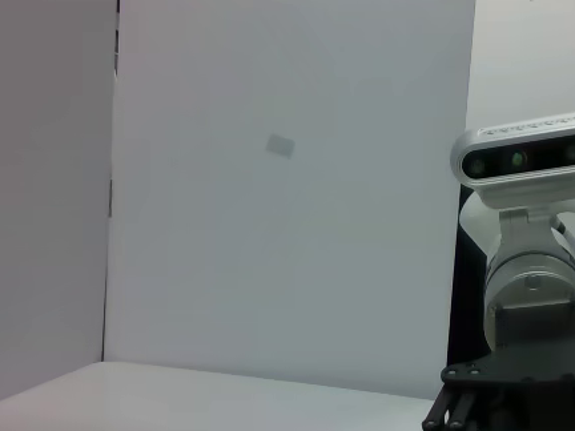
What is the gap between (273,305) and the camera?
92.3 cm

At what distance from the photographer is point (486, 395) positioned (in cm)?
40.0

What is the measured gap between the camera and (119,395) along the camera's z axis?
0.816 meters

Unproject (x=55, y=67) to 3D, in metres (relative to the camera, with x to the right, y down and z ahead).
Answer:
(-0.230, -0.147, 0.834)

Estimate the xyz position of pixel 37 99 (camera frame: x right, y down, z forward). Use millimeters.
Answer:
(-240, -112, 808)

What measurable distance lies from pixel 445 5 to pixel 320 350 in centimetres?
40.6

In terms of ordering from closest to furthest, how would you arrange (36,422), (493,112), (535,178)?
(535,178)
(36,422)
(493,112)

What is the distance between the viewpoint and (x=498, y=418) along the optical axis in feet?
1.306

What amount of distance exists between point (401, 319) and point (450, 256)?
9.0 centimetres

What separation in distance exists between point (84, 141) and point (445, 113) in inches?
15.43

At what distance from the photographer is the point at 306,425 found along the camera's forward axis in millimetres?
761

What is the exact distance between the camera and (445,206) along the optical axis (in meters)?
0.894

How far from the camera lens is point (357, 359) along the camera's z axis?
0.907 metres

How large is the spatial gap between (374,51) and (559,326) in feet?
1.708

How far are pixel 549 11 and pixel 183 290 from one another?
1221 millimetres

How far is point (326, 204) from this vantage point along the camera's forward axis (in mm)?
912

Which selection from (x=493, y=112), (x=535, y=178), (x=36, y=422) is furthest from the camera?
(x=493, y=112)

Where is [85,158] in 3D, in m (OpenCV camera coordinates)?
(-0.217, -0.061, 0.896)

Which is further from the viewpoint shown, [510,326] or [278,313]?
[278,313]

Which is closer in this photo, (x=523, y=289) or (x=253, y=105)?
(x=523, y=289)

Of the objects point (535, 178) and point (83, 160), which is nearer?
point (535, 178)

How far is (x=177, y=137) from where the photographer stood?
3.072 ft

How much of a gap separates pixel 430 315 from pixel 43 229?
1.378 feet
